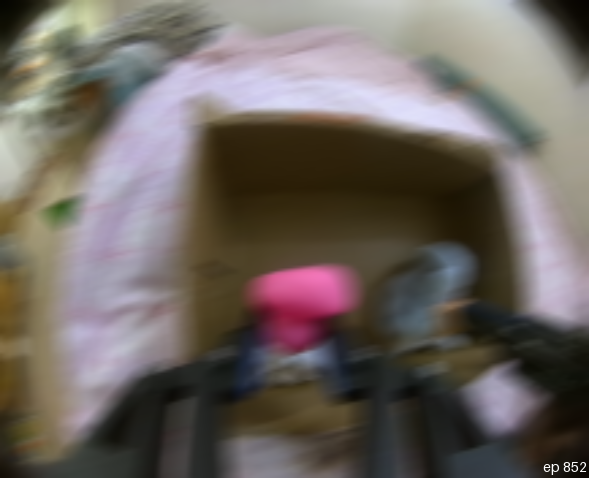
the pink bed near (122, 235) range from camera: 22cm
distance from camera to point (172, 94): 33cm
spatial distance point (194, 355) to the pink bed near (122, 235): 21cm
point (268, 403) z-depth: 13cm
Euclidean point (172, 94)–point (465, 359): 61cm
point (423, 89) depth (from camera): 77cm
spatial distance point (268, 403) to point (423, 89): 130cm
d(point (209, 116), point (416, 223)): 24cm
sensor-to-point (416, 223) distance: 23cm
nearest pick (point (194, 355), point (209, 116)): Point (194, 355)
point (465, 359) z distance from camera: 15cm
